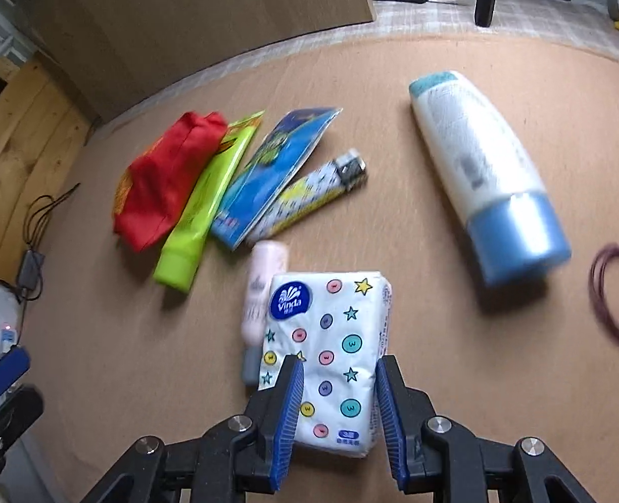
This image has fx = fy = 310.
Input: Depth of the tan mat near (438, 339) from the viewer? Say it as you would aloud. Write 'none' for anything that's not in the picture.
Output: five inches
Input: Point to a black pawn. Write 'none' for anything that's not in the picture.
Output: none
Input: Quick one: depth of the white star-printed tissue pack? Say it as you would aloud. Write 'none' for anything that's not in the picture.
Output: four inches
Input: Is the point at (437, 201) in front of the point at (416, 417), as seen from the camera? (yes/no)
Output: no
